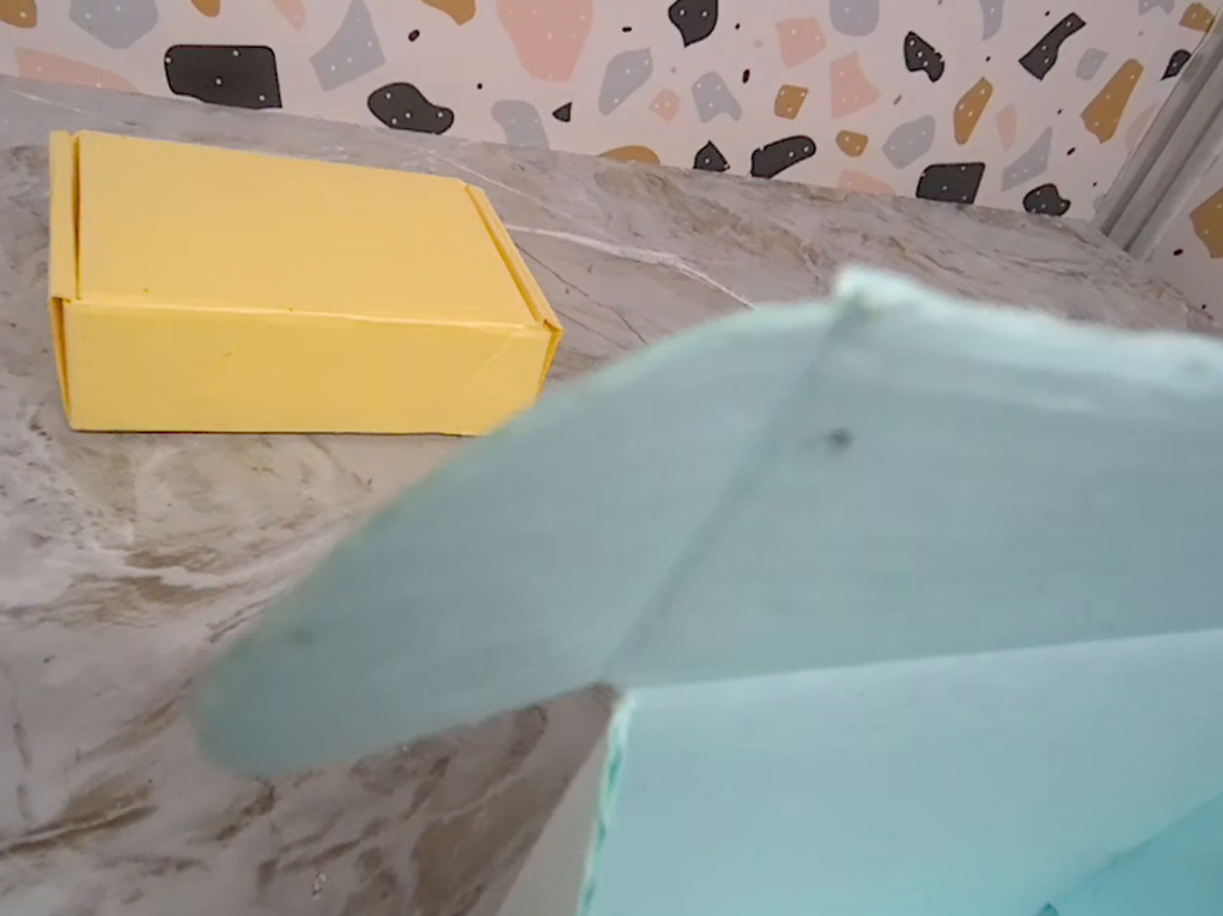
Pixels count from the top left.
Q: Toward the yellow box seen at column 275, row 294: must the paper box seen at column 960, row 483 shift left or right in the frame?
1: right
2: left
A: 2
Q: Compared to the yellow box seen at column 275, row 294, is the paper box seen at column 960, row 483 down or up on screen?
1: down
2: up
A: 1
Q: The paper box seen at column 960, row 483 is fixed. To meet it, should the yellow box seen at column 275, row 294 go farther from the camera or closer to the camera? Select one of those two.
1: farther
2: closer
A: 2
